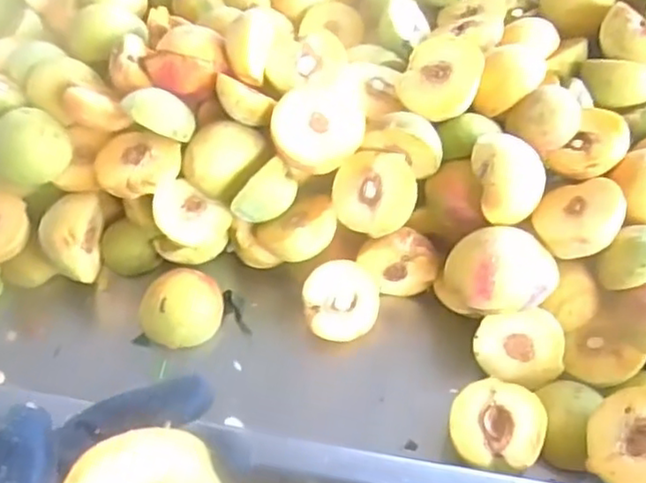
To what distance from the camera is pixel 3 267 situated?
54.2cm

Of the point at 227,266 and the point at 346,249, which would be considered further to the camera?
the point at 227,266

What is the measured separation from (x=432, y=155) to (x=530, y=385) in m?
0.18

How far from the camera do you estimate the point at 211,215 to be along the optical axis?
1.702 feet

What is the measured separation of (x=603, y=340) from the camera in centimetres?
47.2

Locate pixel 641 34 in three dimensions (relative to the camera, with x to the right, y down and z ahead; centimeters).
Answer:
(25.5, -16.6, 53.4)

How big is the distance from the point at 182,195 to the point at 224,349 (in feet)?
0.40

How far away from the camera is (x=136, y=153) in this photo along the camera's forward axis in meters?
0.51

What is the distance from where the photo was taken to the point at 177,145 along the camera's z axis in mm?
512

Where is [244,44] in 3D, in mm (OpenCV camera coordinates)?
(-60, -150, 506)

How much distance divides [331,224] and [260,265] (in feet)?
0.23

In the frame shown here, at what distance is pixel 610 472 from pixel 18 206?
1.495 ft

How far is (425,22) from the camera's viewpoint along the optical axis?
0.60 metres

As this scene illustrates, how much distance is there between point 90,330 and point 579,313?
36.7 centimetres

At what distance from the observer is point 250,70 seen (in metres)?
0.51

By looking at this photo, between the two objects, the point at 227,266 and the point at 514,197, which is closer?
the point at 514,197

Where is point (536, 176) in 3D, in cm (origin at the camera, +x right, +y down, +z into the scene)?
(15.3, -4.7, 48.0)

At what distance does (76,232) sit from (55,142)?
71mm

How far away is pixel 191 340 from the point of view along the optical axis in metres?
0.51

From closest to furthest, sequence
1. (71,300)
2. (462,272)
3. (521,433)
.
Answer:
(521,433)
(462,272)
(71,300)

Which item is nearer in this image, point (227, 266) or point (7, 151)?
point (7, 151)

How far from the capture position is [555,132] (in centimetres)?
50.4

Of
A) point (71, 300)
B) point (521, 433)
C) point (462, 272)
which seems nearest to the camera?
point (521, 433)
